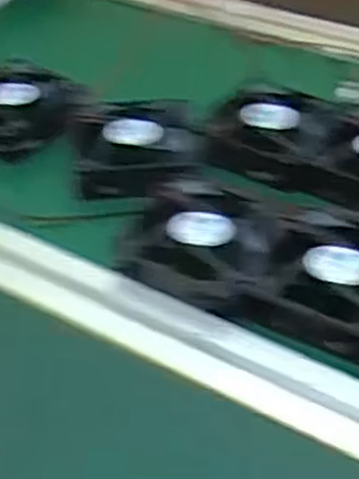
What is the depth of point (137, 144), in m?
0.521
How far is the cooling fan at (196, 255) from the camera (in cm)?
45.5
